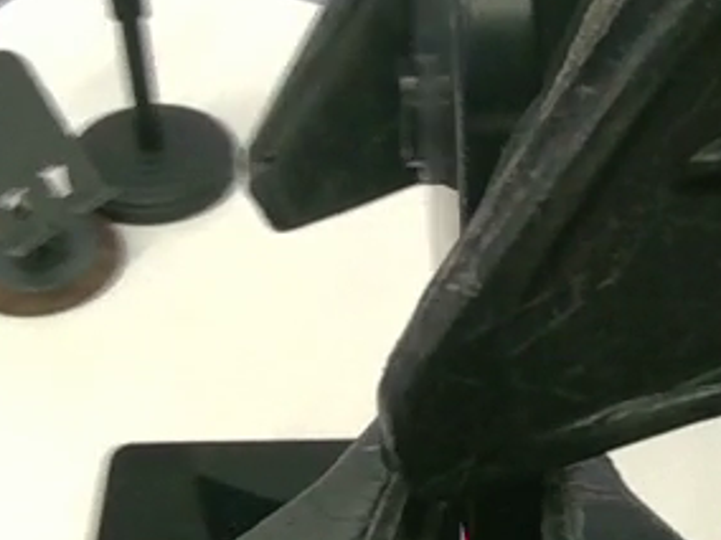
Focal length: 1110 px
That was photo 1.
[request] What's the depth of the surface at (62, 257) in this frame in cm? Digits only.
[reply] 69.1
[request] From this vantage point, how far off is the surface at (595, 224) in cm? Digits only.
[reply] 8.8
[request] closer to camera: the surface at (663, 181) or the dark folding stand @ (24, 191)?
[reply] surface at (663, 181)
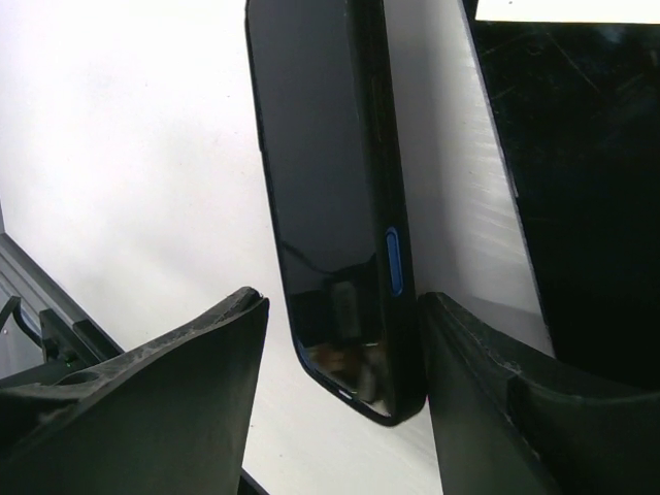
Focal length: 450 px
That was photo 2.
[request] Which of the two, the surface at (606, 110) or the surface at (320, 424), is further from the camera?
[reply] surface at (320, 424)
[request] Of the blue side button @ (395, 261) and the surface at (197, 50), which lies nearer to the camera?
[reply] blue side button @ (395, 261)
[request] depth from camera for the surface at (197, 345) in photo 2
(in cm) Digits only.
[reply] 9.4
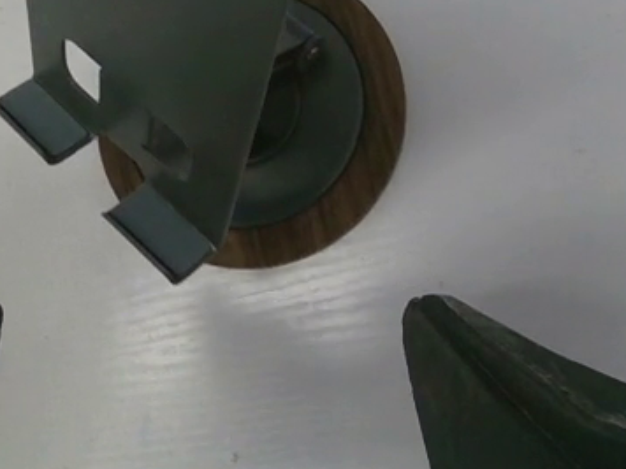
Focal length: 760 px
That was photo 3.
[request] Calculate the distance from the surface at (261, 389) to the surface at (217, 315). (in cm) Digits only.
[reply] 2.5
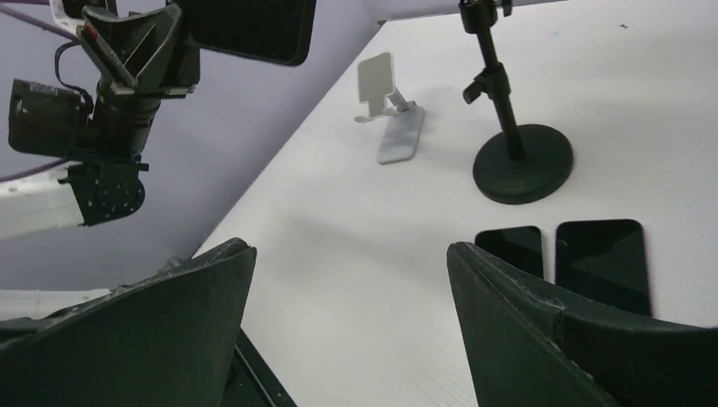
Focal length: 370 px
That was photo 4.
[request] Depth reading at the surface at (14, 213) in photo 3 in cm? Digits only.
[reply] 23.8
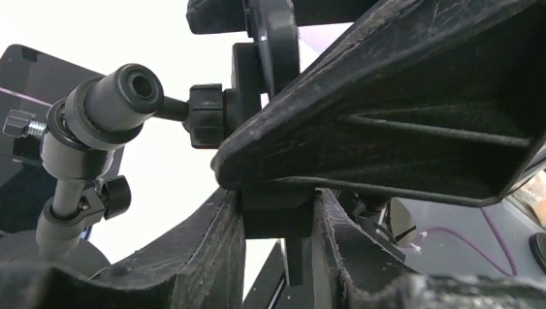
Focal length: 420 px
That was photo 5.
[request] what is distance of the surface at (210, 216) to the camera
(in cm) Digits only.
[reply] 10.9
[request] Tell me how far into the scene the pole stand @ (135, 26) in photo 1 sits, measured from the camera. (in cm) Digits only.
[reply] 68.6
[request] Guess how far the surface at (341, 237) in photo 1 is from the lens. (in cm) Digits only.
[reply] 71.5
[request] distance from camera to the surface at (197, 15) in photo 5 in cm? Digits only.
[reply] 16.0
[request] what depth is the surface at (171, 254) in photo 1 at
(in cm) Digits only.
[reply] 70.5
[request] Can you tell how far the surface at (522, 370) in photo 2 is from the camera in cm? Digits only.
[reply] 7.9
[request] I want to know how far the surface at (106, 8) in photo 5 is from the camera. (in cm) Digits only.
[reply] 57.2
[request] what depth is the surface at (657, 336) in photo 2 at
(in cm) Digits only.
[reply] 10.2
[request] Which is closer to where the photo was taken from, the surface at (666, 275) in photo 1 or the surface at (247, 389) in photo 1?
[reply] surface at (666, 275) in photo 1
